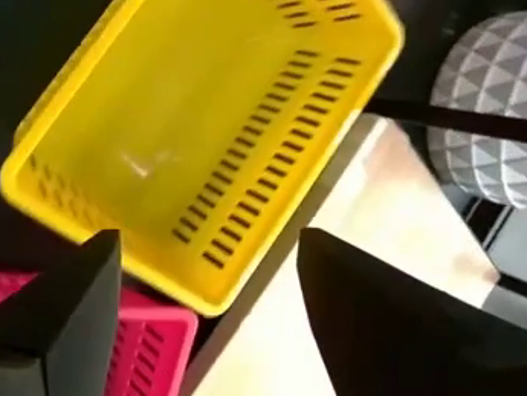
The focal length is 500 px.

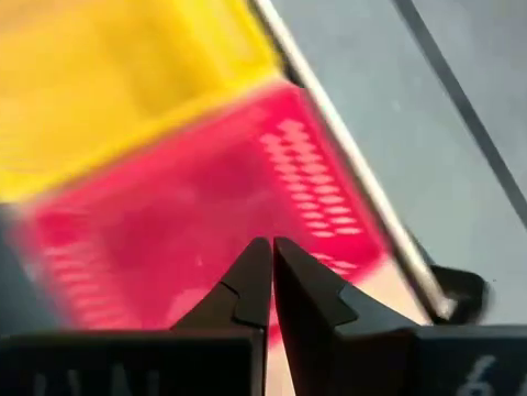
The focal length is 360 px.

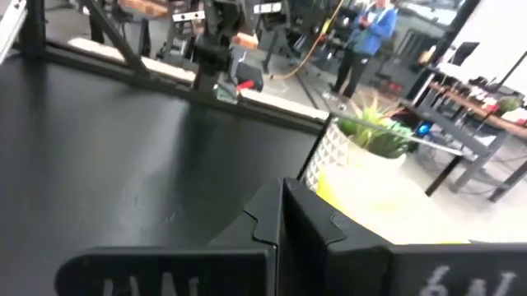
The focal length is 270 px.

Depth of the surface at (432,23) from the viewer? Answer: 404.0cm.
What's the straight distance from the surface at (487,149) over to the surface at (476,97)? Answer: 62.8cm.
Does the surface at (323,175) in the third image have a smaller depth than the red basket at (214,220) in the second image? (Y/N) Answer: N.
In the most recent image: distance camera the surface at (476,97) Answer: 289.0cm.
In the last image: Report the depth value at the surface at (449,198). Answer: 255.9cm.
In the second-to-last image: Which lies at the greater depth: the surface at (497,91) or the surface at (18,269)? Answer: The surface at (497,91).
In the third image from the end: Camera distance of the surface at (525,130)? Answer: 20.9cm.
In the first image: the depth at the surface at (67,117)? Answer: 19.7cm.
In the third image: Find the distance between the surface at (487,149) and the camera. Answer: 263.9cm.
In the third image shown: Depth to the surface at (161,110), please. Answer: 54.4cm.
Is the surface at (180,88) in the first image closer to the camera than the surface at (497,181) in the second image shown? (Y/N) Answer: Y.
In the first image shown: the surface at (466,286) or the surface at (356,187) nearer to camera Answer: The surface at (356,187).
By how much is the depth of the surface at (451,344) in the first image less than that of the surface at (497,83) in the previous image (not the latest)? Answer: 131.8cm.
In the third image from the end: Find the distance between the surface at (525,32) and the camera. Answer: 32.1cm.
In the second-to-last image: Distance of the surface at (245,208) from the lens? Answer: 23.8cm.
